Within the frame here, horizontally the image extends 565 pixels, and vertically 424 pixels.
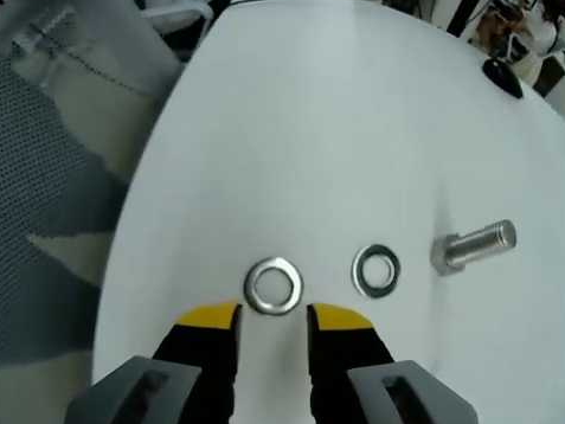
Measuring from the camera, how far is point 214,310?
93 millimetres

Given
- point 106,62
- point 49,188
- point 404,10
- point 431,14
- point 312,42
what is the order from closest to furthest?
point 49,188 < point 106,62 < point 312,42 < point 431,14 < point 404,10

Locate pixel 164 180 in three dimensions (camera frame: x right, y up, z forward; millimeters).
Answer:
(-83, 21, 162)

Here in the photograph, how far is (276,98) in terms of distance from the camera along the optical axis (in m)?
0.192

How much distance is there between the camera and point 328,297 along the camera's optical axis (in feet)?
0.481

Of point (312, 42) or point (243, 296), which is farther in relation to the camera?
point (312, 42)

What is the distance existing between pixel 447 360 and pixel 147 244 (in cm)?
23.3

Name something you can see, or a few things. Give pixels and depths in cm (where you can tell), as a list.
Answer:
- bolt [473,244]: 12.4 cm
- grey mesh chair [21,142]

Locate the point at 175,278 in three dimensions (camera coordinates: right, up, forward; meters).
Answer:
(-0.065, -0.042, 0.142)

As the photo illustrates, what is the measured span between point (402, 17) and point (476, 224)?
34.3 centimetres

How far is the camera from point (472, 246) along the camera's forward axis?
12.5 centimetres

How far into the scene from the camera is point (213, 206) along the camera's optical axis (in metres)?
0.159

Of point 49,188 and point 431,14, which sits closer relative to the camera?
point 49,188

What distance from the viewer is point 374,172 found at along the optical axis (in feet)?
0.582

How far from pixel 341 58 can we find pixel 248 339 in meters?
0.260

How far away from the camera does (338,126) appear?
0.188m

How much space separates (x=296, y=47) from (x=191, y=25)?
439 mm

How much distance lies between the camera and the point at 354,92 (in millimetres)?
203
